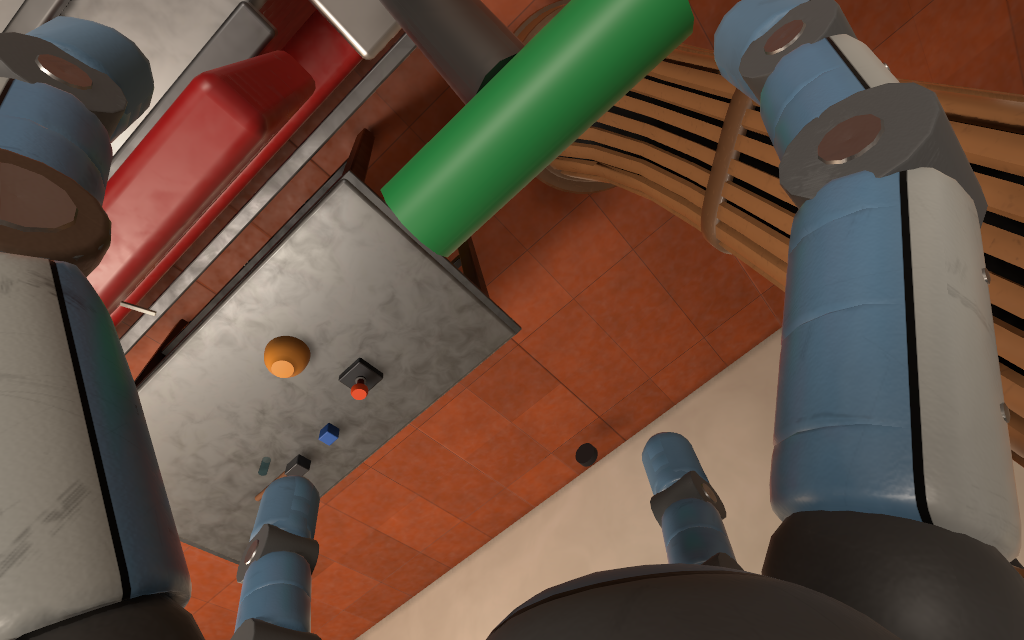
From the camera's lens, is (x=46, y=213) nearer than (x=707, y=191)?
Yes

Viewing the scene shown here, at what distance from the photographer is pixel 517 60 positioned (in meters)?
0.27

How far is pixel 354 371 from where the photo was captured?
4.490 feet

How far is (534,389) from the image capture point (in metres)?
2.60

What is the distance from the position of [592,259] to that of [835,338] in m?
2.27

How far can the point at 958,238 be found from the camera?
63 mm

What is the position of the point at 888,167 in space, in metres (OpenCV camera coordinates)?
(0.050, -0.020, 0.069)

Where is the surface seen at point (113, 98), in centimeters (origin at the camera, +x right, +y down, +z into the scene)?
(-7.6, -4.2, 9.9)

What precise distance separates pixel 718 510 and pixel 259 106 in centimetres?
43.1

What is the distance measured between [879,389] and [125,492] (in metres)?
0.08

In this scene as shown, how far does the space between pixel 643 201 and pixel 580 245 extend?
32.0 centimetres

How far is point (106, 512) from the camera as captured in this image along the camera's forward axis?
0.05 m

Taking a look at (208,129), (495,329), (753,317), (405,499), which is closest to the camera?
(208,129)

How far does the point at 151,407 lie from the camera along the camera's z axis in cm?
133.9

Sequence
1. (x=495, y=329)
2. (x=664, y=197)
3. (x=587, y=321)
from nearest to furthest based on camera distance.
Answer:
(x=664, y=197) < (x=495, y=329) < (x=587, y=321)

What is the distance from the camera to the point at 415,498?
284.3 centimetres

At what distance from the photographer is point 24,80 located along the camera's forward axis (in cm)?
8.6

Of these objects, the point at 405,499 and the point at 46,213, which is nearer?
the point at 46,213

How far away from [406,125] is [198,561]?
2.56 m

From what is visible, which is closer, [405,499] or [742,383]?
[742,383]

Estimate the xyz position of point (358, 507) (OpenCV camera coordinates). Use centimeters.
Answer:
(-82.9, 101.3, 280.0)

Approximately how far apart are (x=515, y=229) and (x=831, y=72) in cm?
209.3

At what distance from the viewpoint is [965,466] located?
5.0 centimetres
